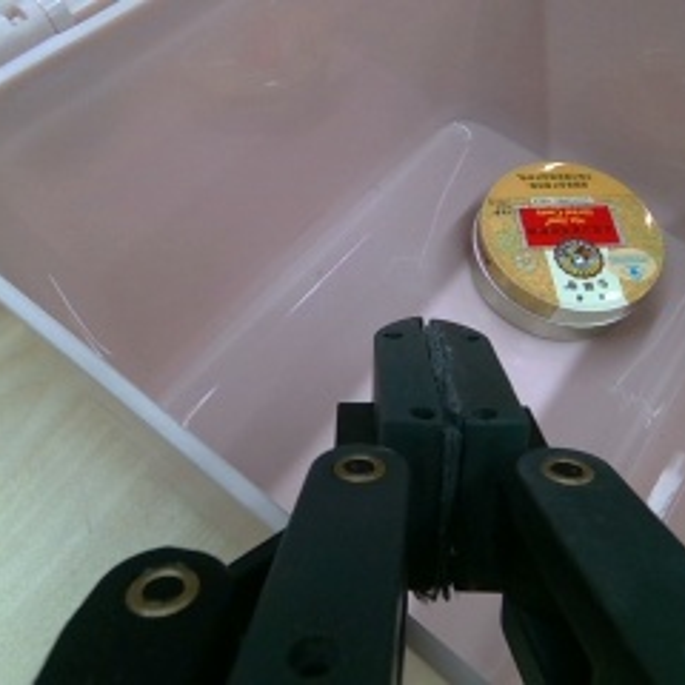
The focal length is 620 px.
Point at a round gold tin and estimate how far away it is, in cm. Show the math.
Pixel: (569, 235)
Endpoints: (475, 251), (663, 251)
Apparent size = 663 − 475 = 188 px
Physical size ≈ 7.0 cm
Depth = focal length × physical size ÷ apparent size = 620 × 7.0 ÷ 188 = 23.1 cm
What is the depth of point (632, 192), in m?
0.242
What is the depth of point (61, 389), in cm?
21.3
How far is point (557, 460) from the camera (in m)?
0.076
